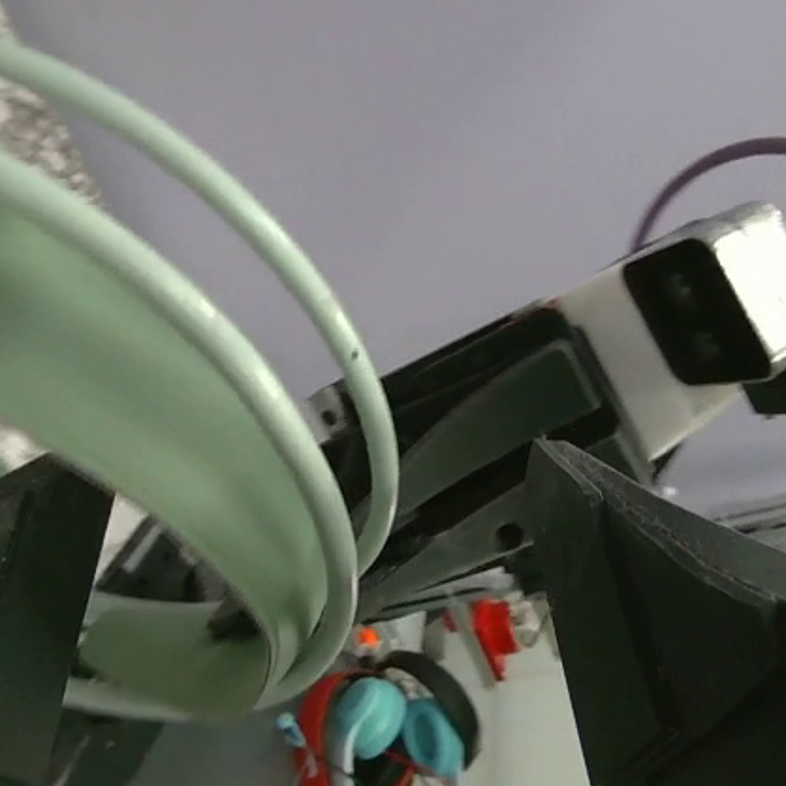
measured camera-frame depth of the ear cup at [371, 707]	88.5cm.
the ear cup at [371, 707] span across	8.4cm.
